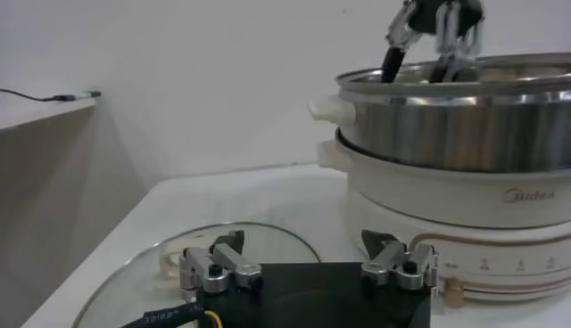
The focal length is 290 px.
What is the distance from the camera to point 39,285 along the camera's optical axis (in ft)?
2.665

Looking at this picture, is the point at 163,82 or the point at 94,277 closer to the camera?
the point at 94,277

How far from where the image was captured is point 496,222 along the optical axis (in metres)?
0.256

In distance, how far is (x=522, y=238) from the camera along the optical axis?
0.255m

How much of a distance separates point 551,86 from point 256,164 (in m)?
0.569

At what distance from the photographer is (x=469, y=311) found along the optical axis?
287 millimetres

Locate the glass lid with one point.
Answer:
(179, 245)

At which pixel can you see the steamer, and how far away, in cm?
[465, 134], 23.1 cm

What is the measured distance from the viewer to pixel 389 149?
0.280m

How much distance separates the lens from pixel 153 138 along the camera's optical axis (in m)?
0.675

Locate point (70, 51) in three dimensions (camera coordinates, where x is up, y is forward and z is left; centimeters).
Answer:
(24.0, 60.3, 45.4)

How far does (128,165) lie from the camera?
2.282 feet

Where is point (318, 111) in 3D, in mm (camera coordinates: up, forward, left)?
(59, 318, -33)

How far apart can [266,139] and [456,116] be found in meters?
0.492

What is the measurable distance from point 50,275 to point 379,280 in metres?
0.990

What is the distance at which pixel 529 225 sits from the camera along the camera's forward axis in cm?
25.3

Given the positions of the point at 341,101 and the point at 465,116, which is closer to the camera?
the point at 465,116

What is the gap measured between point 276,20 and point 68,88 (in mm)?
471

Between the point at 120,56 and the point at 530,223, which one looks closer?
the point at 530,223
